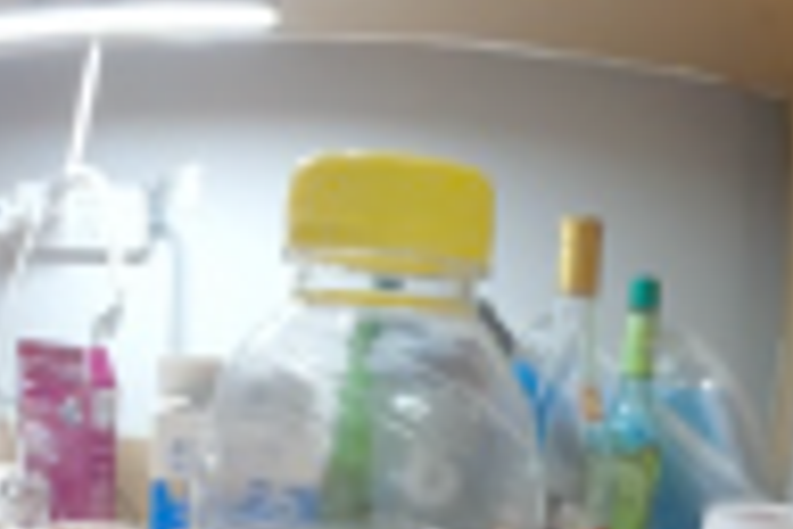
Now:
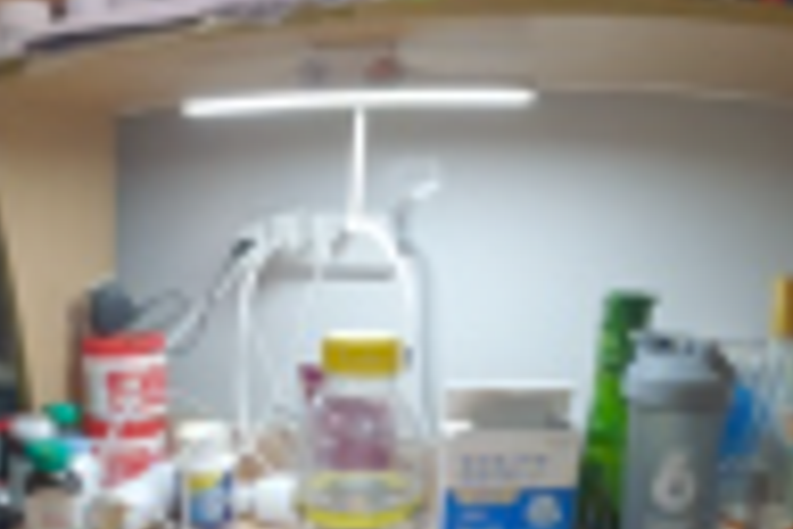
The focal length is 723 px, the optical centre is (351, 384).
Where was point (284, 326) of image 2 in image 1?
[33, 313]
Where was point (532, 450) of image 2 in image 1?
[263, 437]
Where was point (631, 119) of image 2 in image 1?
[421, 93]
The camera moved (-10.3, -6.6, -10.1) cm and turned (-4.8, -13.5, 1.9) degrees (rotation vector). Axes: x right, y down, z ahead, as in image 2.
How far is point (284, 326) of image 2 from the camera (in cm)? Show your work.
Match in image 1: (33, 313)
Lens distortion: too large to triangulate
Depth ≈ 92.7 cm
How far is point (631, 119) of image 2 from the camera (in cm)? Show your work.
Match in image 1: (421, 93)
Lens distortion: too large to triangulate
Depth ≈ 77.7 cm
